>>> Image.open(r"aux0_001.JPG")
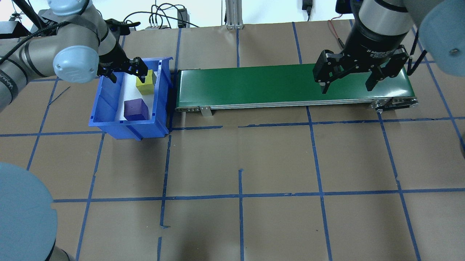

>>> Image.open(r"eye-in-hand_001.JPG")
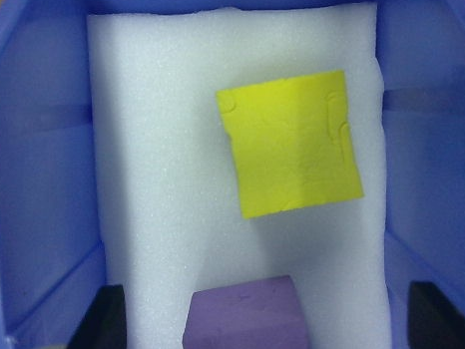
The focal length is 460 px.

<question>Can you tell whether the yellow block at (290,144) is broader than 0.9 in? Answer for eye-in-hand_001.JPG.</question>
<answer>Yes</answer>
